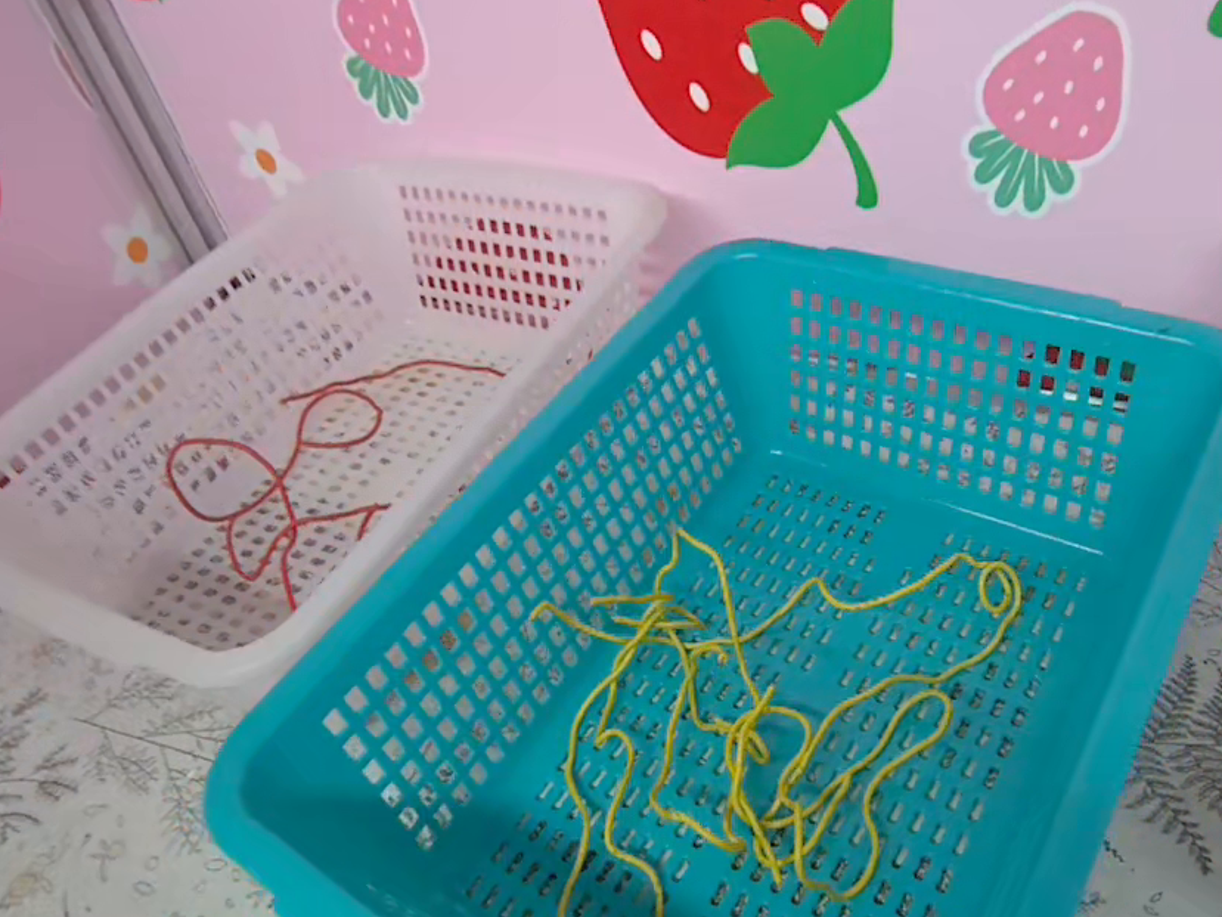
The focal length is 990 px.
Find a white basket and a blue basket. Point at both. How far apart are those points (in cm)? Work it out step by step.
White basket: pixel (458, 262), depth ~ 65.9 cm
Blue basket: pixel (852, 415), depth ~ 50.6 cm
Gap across the image ~ 26.0 cm
Depth gap = 65.9 - 50.6 = 15.3 cm
Total distance = sqrt(gap across the image**2 + depth gap**2) = sqrt(26.0**2 + 15.3**2) = 30.2 cm
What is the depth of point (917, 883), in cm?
37.0
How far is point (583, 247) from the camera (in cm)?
60.0
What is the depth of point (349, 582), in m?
0.39
